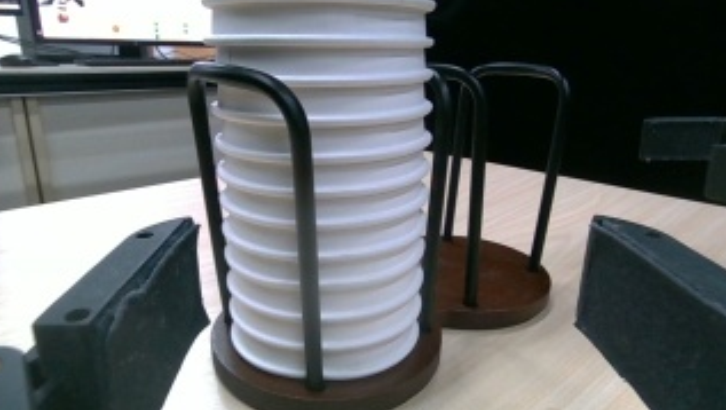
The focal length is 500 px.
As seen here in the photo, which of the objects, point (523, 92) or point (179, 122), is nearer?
point (523, 92)

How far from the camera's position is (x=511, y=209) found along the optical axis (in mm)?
465

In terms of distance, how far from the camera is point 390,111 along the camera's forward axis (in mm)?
172

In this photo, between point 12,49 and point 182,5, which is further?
point 182,5

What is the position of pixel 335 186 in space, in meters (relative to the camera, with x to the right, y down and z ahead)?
(-0.010, -0.006, 0.172)

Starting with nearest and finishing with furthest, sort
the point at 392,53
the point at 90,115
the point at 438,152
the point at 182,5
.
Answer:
the point at 392,53, the point at 438,152, the point at 90,115, the point at 182,5

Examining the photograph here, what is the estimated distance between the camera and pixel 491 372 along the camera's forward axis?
224 millimetres

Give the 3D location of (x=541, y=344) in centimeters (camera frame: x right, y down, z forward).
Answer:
(8.8, 6.9, 24.7)

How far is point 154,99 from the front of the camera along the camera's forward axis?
1.489 m

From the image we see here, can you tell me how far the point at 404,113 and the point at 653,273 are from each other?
0.110m

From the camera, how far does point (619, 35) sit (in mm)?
1078

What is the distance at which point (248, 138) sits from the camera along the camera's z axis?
0.173 meters

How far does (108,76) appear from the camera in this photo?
1.010 metres

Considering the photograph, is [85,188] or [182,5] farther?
[182,5]

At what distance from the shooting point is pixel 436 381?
0.711 ft

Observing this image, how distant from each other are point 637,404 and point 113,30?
1.871m

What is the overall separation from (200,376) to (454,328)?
127 millimetres

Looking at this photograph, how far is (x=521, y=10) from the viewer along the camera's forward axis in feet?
4.245

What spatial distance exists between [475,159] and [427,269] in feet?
0.189

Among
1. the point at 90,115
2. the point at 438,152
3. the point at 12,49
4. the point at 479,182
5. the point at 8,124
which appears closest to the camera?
the point at 438,152

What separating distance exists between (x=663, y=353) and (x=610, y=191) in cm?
49.4

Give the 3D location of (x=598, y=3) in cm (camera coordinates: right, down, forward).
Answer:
(51.5, -44.1, 111.1)

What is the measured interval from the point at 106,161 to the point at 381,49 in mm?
1481
